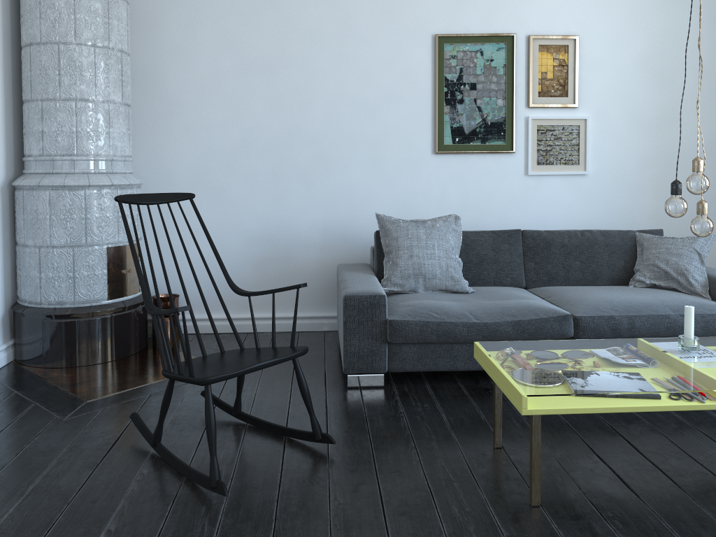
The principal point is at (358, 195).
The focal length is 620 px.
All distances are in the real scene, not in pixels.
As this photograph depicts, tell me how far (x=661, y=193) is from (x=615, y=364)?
264 inches

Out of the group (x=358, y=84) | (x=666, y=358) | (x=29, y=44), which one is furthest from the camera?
(x=666, y=358)

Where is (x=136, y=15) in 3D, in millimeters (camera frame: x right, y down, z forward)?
(-1466, -1193, 4079)

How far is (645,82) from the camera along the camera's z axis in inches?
170

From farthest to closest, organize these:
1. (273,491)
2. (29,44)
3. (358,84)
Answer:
(358,84)
(29,44)
(273,491)

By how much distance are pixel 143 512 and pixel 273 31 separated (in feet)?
9.93

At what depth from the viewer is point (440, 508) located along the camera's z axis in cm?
201

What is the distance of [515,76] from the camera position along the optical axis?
4.24 metres

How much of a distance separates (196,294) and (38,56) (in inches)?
69.2

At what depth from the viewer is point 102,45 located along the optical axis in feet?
11.7

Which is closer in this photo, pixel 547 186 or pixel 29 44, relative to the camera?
pixel 29 44

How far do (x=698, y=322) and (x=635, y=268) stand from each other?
0.71 meters

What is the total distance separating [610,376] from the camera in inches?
390

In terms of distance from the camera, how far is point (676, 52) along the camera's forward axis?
14.2 ft

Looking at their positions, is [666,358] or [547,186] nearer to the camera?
[547,186]

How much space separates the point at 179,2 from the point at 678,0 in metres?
3.44

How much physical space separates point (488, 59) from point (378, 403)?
2.47 meters

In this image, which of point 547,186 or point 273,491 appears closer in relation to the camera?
point 273,491

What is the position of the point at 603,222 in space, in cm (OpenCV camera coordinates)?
(173, 19, 434)

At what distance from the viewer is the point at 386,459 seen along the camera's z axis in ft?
7.72

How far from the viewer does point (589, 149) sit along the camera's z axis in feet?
14.1

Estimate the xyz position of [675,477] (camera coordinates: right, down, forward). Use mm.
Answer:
(1133, 1010, 2199)

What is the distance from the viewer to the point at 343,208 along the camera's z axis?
422 cm
